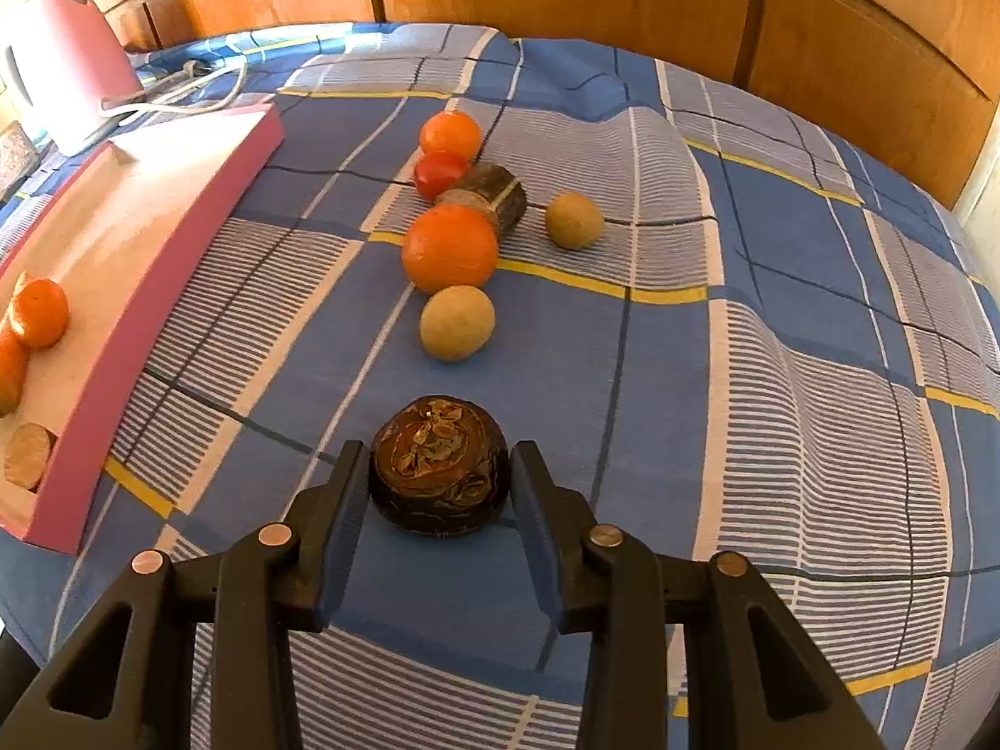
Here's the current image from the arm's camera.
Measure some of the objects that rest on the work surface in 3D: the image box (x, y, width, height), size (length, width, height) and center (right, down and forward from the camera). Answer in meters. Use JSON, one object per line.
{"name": "small potato", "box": [420, 286, 75, 76], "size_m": [0.027, 0.020, 0.020], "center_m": [-0.015, -0.017, 0.158]}

